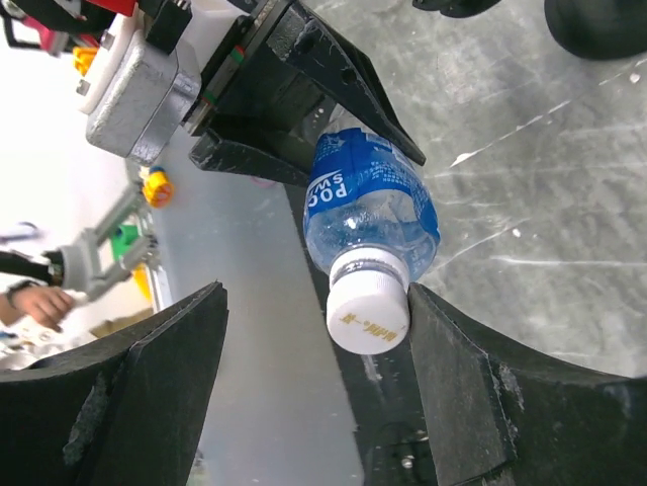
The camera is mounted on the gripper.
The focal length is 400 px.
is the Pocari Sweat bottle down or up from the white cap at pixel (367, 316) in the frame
up

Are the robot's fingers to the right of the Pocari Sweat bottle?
no

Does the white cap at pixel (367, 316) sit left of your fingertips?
no

